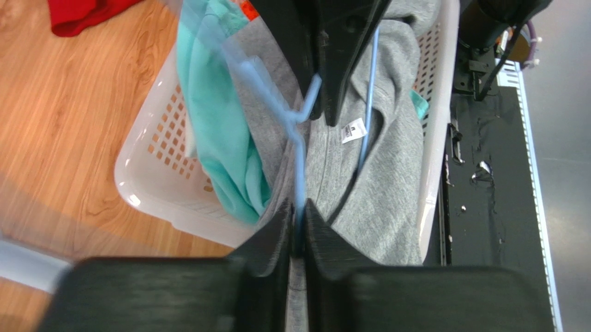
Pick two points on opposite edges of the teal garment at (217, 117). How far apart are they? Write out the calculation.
Real span ≈ 4.4 cm
Endpoints: (193, 126), (242, 109)
Apparent span = √((242 − 193)² + (126 − 109)²) = 52 px
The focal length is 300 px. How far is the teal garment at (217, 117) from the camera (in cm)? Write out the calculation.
Depth = focal length × real span / apparent span = 300 × 4.4 / 52 = 25.4 cm
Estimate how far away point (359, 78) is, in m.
0.233
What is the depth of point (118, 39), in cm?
39.3
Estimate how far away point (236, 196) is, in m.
0.251
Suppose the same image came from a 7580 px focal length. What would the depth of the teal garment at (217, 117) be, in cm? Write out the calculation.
Depth = focal length × real span / apparent span = 7580 × 4.4 / 52 = 641.4 cm
